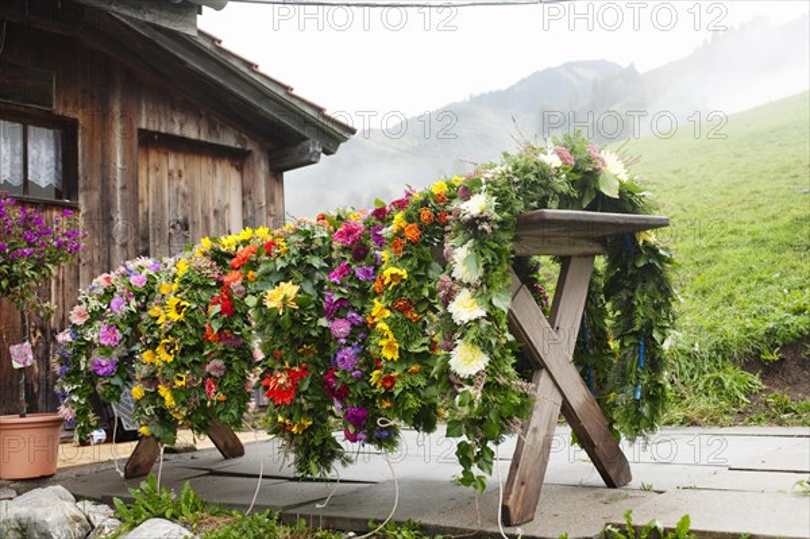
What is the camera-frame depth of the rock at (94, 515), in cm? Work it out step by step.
Edges: (79, 500), (99, 526)
Actual size across the line of sight ≈ 16.6 cm
Size in the image = √((99 − 79)² + (526 − 500)²) = 33 px
Focal length ≈ 780 px
Distance = focal length × actual size / size in the image = 780 × 16.6 / 33 = 392.4 cm
